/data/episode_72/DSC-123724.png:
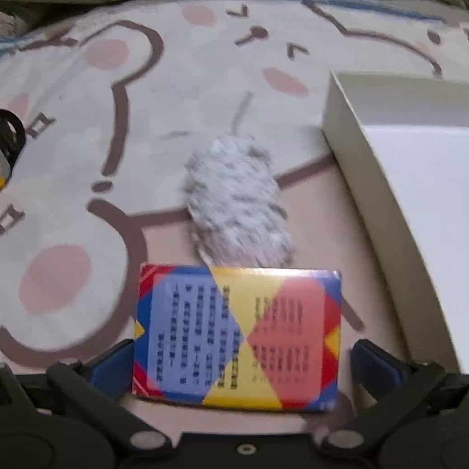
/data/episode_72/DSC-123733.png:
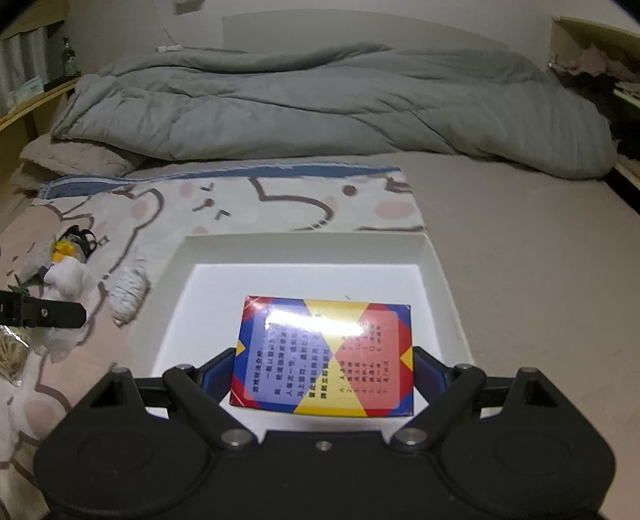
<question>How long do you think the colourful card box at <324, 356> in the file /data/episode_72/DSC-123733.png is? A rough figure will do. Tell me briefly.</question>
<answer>Roughly 77 mm.</answer>
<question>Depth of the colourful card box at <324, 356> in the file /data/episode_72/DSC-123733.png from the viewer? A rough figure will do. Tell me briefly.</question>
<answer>Approximately 124 mm.</answer>
